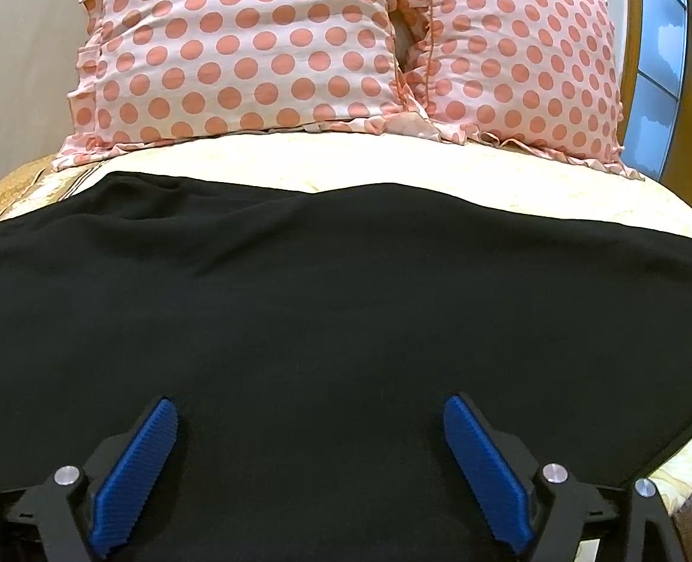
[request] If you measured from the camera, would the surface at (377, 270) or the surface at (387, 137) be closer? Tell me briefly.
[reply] The surface at (377, 270).
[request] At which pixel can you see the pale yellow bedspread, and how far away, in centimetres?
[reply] (407, 166), 33.5 cm
